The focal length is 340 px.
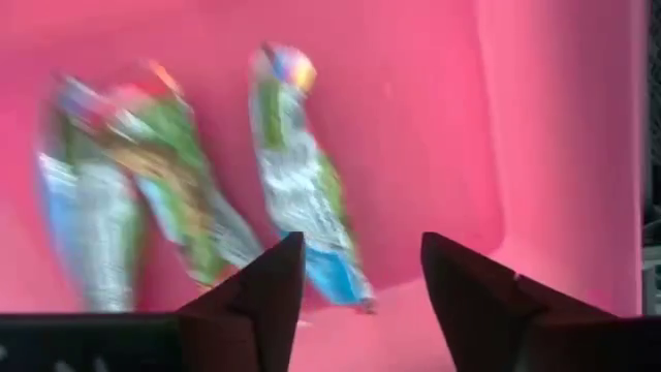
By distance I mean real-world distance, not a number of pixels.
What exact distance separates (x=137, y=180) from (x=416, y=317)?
0.523 ft

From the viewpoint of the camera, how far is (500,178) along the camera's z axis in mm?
171

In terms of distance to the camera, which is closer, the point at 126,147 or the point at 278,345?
the point at 278,345

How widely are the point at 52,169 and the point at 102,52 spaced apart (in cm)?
5.4

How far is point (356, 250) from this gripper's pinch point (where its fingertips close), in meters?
0.070

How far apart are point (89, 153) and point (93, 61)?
3.9cm

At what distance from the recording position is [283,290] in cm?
7.4

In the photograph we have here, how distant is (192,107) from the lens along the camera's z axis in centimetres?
14.5

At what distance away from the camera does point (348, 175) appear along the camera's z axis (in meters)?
0.166

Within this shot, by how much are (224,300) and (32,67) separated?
0.497ft

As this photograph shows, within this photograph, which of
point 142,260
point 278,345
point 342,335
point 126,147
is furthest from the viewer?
point 342,335

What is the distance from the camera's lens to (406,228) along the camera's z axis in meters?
0.176

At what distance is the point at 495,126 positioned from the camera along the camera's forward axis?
6.42 inches

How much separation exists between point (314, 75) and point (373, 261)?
100 millimetres

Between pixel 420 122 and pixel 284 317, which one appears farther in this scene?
pixel 420 122

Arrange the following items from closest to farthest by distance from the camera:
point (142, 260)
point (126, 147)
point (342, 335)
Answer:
point (126, 147)
point (142, 260)
point (342, 335)

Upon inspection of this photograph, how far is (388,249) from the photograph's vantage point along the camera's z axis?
0.587ft

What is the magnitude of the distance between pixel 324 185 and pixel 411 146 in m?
0.048

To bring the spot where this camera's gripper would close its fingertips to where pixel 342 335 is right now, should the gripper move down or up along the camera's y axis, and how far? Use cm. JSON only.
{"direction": "down", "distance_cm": 6.5}

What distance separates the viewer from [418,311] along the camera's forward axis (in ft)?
0.618

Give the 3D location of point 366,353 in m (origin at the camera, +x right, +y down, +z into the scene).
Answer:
(0.020, 0.095, 0.189)

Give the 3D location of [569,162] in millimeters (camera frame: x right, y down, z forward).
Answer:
(117, -12, 162)

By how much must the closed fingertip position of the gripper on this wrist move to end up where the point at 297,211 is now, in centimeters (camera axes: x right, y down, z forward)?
(-2.6, -0.8, 4.1)

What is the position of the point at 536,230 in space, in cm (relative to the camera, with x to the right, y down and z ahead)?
(10.7, 2.3, 17.3)

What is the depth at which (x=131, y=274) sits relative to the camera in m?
0.155

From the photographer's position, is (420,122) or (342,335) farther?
(342,335)

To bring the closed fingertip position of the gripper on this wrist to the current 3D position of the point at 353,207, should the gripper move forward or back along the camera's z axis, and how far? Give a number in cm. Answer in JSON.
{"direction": "forward", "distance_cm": 6.1}
